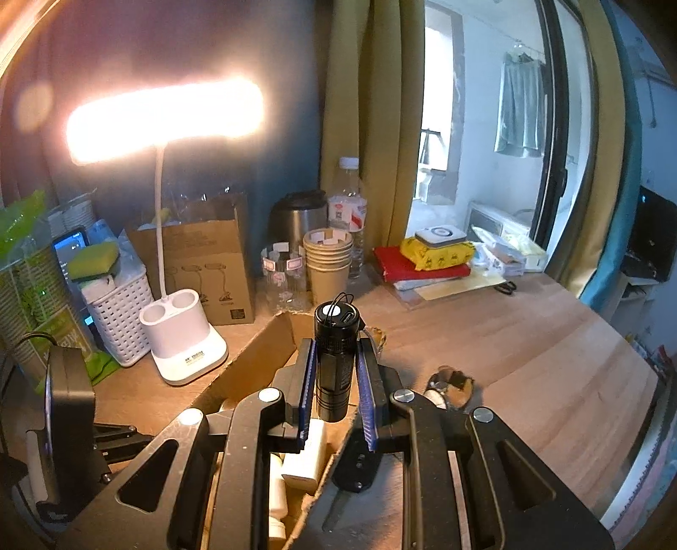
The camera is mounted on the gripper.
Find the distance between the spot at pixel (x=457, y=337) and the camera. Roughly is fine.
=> 35 centimetres
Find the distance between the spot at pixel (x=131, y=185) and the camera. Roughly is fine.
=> 33 centimetres
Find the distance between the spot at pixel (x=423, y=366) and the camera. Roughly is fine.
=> 31 centimetres
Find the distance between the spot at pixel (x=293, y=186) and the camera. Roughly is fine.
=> 42 centimetres
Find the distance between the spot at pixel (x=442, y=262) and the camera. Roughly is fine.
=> 45 centimetres
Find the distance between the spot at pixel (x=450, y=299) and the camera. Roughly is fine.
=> 44 centimetres
